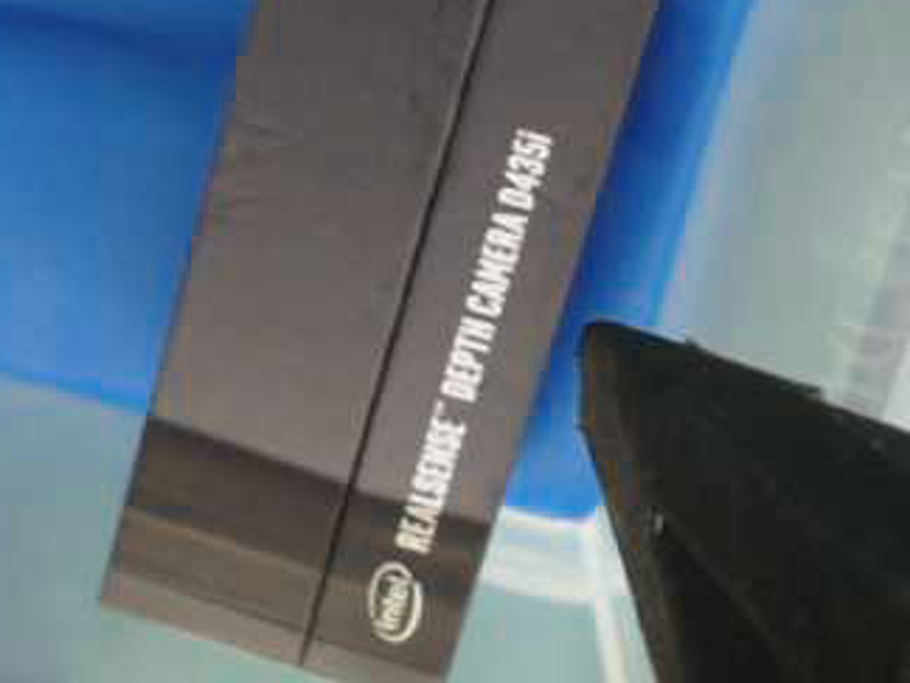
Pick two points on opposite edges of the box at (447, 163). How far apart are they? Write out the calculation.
True span ≈ 5.0 cm
Edge pixels: (231, 102), (593, 205)
Span in pixels = √((593 - 231)² + (205 - 102)²) = 376 px
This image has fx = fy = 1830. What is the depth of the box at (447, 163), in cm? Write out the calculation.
Depth = focal length · true span / span in pixels = 1830 · 5.0 / 376 = 24.3 cm
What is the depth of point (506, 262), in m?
0.243
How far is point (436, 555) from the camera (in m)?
0.254
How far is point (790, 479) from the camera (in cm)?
11.3
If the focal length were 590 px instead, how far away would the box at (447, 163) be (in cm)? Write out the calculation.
Depth = focal length · true span / span in pixels = 590 · 5.0 / 376 = 7.8 cm
